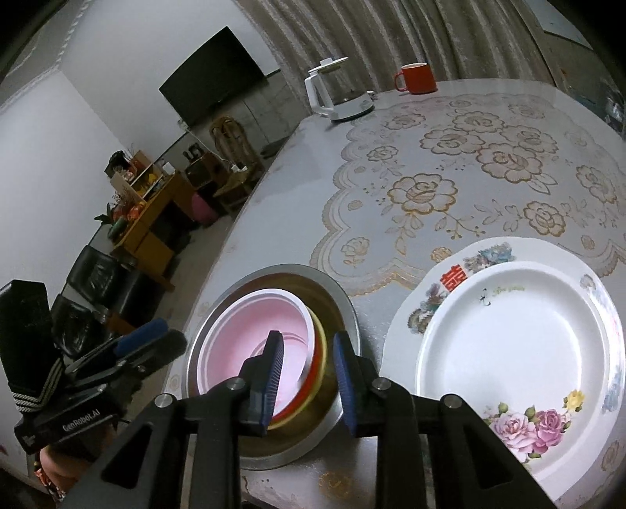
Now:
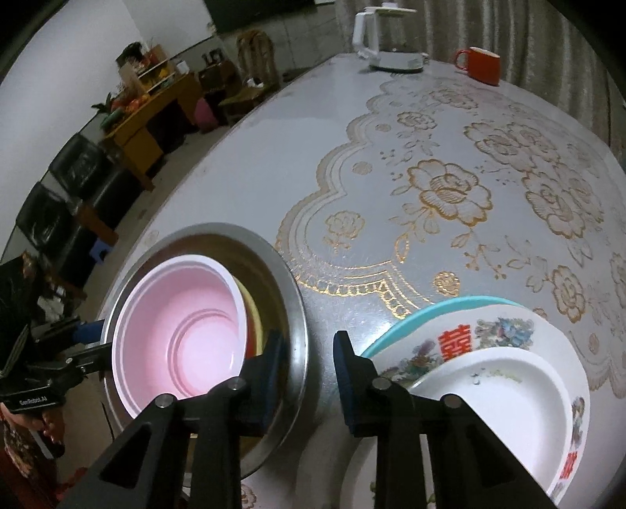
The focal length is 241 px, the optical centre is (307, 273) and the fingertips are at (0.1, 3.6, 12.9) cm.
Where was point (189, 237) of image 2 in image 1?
[250, 282]
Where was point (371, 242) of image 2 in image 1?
[378, 252]
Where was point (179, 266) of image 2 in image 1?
[249, 301]
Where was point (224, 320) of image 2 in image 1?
[291, 340]
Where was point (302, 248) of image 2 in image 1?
[330, 274]
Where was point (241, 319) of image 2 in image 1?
[309, 328]
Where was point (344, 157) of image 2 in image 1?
[339, 203]
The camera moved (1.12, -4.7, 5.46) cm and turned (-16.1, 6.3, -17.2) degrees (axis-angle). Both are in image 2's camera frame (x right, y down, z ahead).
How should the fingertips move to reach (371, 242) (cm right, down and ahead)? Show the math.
In image 1: (378, 252)
Lens distortion: small
Without the rotation = (378, 252) rotated by (16.1, -6.3, 17.2) degrees = (367, 202)
Parallax in y = 202 - 242 = -40 px
Pixels from centre = 202 - 273 = -71 px
Depth = (focal length * move down - pixels from centre * move ahead) / parallax = (241 * (-4.7) - (-71) * 5.46) / (-40) = (-1132.7 - (-387.66)) / (-40) = -745.04 / (-40) = 18.6 cm
Right of the camera: about 5.1 cm
Down from the camera: about -2.4 cm
From the fingertips = (right, down, depth) - fingertips = (5.1, -2.4, 18.6) - (0.1, 3.6, 12.9) = (5.0, -6.0, 5.7) cm
Between the fingers? no
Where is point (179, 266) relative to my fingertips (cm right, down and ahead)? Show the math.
In image 1: (249, 301)
Lens distortion: large, but it mostly cancels out here
Without the rotation = (249, 301) rotated by (16.1, -6.3, 17.2) degrees = (223, 210)
Parallax in y = 210 - 266 = -56 px
Pixels from centre = 210 - 273 = -63 px
Depth = (focal length * move down - pixels from centre * move ahead) / parallax = (241 * (-4.7) - (-63) * 5.46) / (-56) = (-1132.7 - (-343.98)) / (-56) = -788.72 / (-56) = 14.1 cm
Right of the camera: about -8.4 cm
Down from the camera: about -0.5 cm
From the fingertips = (right, down, depth) - fingertips = (-8.4, -0.5, 14.1) - (0.1, 3.6, 12.9) = (-8.5, -4.1, 1.2) cm
Between the fingers? no
